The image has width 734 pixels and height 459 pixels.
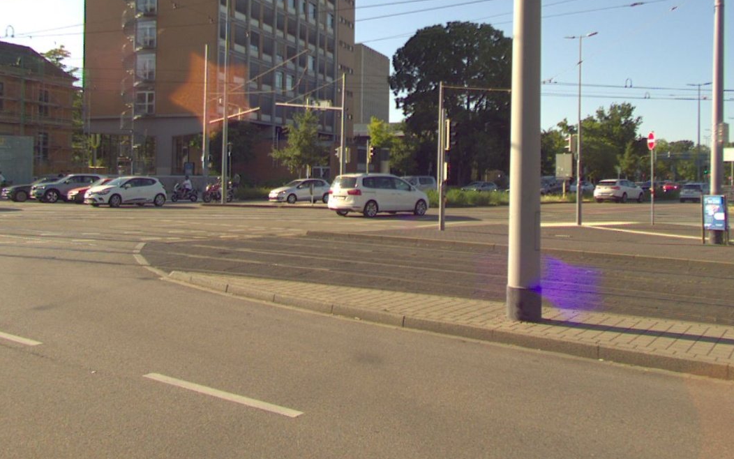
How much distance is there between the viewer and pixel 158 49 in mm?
73468

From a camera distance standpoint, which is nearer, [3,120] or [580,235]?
[580,235]

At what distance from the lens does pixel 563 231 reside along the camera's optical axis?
23.1m

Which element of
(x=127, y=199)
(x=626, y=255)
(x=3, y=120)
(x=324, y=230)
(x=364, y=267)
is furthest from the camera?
(x=3, y=120)

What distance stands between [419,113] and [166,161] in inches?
1144

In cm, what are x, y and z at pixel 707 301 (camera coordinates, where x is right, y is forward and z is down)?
(481, 1059, 96)

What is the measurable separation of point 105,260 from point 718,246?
1462cm

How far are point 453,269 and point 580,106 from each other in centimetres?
4395

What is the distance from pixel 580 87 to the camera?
175 feet

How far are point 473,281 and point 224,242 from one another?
7474 millimetres

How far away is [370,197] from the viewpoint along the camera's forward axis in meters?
27.3

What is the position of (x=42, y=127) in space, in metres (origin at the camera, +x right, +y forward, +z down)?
(-30.97, 63.41, -9.34)

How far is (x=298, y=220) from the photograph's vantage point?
2598 centimetres

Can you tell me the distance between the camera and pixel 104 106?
7621 cm

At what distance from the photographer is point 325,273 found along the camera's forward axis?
12114mm

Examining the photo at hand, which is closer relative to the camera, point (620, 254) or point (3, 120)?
point (620, 254)

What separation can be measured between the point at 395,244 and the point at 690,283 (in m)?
7.23

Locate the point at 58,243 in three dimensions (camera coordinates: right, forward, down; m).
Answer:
(-7.30, 15.99, 0.35)

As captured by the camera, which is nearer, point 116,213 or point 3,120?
point 116,213

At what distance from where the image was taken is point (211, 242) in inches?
669

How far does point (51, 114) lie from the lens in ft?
216

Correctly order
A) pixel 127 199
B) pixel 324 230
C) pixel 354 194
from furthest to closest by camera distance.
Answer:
pixel 127 199 → pixel 354 194 → pixel 324 230

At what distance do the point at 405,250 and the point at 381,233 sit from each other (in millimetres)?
3909
